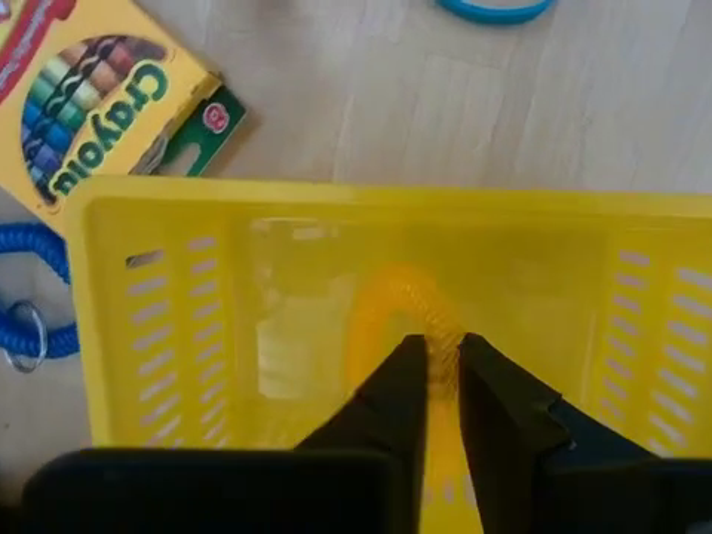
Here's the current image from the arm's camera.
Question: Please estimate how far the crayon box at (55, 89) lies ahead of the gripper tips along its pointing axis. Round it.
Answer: about 5 centimeters

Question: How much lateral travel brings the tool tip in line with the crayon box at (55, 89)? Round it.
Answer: left: 11 centimeters

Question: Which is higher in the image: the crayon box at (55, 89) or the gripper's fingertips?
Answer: the crayon box at (55, 89)

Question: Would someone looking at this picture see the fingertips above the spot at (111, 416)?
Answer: yes

